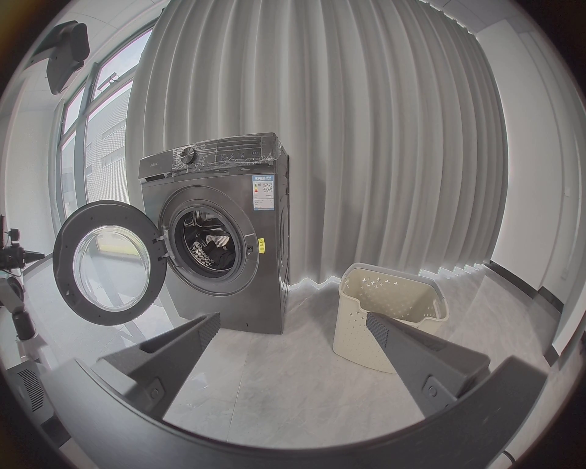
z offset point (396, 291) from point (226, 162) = 152 millimetres
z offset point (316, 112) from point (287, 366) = 225 millimetres
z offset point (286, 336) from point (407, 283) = 130 millimetres
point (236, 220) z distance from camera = 517 millimetres
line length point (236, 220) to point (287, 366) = 615 millimetres
